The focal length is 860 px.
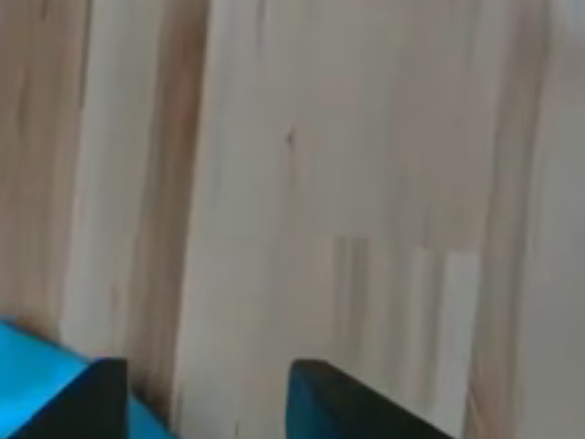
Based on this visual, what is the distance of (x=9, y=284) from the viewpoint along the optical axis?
0.29 meters

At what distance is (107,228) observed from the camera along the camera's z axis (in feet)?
0.92

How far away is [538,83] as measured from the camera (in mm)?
240

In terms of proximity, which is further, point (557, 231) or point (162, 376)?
point (162, 376)

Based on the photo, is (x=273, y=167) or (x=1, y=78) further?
(x=1, y=78)

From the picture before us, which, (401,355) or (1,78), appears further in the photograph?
(1,78)

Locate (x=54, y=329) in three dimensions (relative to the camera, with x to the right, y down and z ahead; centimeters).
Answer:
(-8.2, 3.8, 28.4)

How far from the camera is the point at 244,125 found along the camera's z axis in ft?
0.87

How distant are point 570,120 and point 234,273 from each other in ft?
0.33

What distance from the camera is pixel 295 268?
0.26m

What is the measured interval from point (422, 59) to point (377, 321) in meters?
0.07

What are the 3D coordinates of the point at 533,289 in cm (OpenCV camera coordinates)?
(6.1, 1.9, 23.7)

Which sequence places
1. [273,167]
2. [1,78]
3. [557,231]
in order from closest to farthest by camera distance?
[557,231]
[273,167]
[1,78]

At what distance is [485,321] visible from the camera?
23.9cm

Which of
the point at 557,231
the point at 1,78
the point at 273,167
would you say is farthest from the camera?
the point at 1,78

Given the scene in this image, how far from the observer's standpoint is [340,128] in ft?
0.84

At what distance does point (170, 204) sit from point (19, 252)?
6.1cm

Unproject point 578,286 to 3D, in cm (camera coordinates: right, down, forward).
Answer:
(7.1, 1.8, 23.3)

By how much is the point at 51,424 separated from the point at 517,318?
0.18 metres

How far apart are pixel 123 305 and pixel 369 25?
0.12 m

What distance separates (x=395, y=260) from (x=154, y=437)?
9.1 cm

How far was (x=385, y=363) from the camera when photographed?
24.7 cm

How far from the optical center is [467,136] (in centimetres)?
24.4
